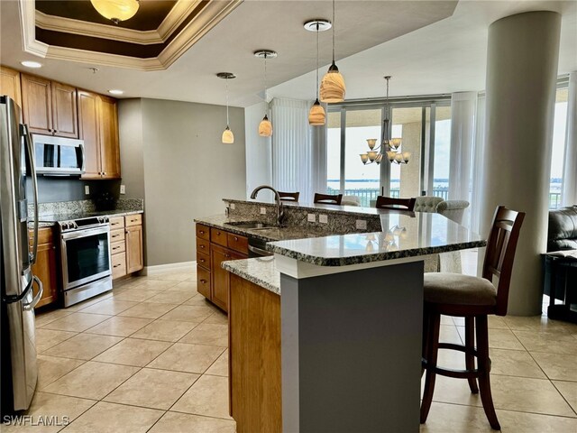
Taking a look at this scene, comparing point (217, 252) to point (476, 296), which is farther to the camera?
point (217, 252)

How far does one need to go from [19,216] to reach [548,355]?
366 cm

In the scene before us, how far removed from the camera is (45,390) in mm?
2471

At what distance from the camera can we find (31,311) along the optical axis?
2.37 meters

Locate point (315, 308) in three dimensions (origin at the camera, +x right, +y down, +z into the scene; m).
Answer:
(0.09, 0.31, 1.32)

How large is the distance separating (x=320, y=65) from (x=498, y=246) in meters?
2.70

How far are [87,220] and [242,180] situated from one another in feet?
8.70

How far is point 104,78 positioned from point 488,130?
13.6ft

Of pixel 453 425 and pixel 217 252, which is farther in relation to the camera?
pixel 217 252

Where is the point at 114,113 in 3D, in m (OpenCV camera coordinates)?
(-2.46, -1.46, 5.49)

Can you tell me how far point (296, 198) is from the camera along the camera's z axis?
16.1 ft

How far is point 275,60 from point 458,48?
7.68 feet

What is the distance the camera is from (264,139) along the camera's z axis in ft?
24.7

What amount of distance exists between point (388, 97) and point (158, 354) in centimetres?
619

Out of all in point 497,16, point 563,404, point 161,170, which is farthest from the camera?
point 161,170

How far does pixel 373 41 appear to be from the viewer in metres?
3.29

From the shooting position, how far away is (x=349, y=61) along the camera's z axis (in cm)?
505

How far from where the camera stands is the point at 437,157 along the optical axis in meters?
7.34

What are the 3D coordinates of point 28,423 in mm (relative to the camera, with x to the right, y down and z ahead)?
(-1431, 1138, 2131)

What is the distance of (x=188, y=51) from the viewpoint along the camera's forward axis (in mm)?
3506

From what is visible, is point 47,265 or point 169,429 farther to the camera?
point 47,265

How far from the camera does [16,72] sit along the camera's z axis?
397 centimetres

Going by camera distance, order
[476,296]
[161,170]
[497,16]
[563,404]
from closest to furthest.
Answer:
[476,296], [563,404], [497,16], [161,170]
